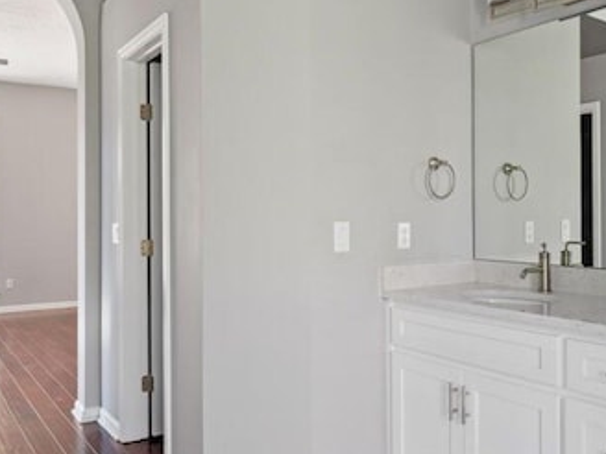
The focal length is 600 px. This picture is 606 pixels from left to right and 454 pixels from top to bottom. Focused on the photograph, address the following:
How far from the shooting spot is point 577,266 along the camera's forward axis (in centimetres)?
241

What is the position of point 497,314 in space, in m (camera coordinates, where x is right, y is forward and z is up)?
(0.66, 2.03, -0.30)

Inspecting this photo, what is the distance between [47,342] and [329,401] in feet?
14.4

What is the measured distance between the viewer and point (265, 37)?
7.70 ft

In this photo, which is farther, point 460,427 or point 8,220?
point 8,220

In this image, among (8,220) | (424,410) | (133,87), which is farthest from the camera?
(8,220)

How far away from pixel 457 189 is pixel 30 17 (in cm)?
410

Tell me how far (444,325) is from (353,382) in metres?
0.47

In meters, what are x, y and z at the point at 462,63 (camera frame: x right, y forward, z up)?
(0.76, 2.79, 0.77)

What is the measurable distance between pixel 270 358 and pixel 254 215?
0.57 m

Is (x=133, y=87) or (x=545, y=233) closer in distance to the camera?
(x=545, y=233)

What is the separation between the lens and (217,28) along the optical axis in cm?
239

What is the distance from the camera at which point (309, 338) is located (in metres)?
2.33

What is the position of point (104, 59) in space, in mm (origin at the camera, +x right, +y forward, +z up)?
(-1163, 3606, 986)

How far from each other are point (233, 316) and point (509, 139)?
57.6 inches

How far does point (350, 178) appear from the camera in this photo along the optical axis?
2430 millimetres

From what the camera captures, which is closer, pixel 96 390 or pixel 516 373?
pixel 516 373

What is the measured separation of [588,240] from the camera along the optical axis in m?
2.38

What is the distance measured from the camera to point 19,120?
7682 mm

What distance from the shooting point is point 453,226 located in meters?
2.76

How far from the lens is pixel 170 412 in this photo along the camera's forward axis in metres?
2.72

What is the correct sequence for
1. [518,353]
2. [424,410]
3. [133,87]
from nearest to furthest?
[518,353] → [424,410] → [133,87]

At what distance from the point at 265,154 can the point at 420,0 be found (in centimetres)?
103
